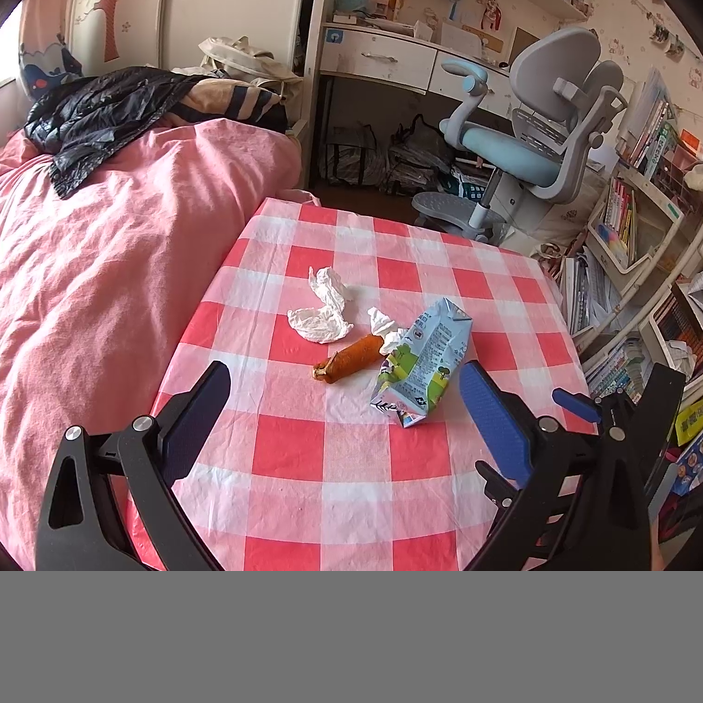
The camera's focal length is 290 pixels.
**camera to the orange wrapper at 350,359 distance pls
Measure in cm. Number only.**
24.8

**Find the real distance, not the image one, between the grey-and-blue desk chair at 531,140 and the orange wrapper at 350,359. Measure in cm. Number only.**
71.4

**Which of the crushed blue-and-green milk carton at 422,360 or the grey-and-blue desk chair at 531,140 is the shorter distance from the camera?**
crushed blue-and-green milk carton

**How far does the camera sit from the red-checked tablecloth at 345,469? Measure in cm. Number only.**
19.2

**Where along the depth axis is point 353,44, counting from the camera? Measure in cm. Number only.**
72.7

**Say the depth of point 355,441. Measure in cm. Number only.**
21.1

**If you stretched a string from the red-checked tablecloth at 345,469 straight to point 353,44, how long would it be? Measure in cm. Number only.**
111.6

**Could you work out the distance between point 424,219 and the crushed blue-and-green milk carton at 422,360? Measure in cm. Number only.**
97.5

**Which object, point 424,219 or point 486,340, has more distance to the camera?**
point 424,219

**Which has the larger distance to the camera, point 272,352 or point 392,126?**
point 392,126

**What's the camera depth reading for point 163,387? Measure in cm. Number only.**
20.1

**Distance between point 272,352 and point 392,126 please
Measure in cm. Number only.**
148.2

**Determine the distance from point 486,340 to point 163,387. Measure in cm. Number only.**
34.4

